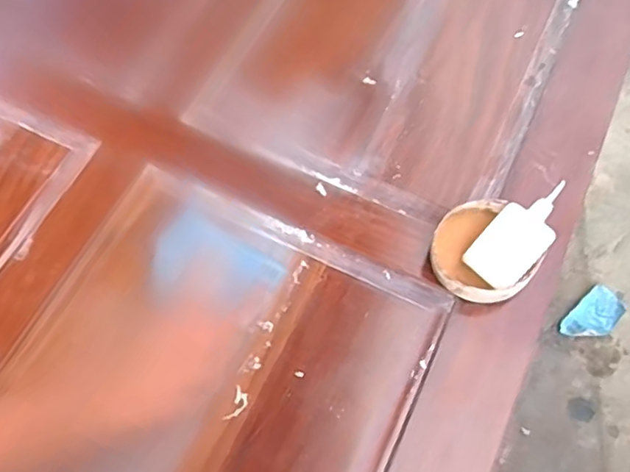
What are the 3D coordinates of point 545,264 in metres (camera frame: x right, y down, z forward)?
(0.217, 0.027, 0.559)

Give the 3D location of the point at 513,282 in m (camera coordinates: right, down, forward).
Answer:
(0.179, 0.042, 0.537)

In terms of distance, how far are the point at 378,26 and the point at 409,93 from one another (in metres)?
0.108

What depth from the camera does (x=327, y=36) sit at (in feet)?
2.336

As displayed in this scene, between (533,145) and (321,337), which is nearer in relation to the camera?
(321,337)

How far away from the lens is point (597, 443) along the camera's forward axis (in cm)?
93.9

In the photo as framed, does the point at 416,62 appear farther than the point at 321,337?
Yes

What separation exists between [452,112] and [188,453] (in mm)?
439

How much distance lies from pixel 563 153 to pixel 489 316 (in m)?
0.214

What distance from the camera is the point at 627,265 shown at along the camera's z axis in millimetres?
1077

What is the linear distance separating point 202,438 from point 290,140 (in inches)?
12.45

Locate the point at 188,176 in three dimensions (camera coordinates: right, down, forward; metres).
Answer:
(-0.133, -0.063, 0.624)

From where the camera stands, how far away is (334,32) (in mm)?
714

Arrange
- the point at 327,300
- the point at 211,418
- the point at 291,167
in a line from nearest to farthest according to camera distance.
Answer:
the point at 211,418
the point at 327,300
the point at 291,167

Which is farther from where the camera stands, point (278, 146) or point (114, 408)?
point (278, 146)

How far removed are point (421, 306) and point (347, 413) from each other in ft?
0.400

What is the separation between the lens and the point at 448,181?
2.020 ft

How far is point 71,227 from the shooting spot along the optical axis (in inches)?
23.54

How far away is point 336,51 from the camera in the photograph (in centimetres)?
69.7

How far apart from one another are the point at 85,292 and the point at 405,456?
0.330 meters

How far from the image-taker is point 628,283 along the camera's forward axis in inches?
41.95

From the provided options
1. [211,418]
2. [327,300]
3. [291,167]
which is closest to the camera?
[211,418]

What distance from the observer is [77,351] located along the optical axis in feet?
1.773
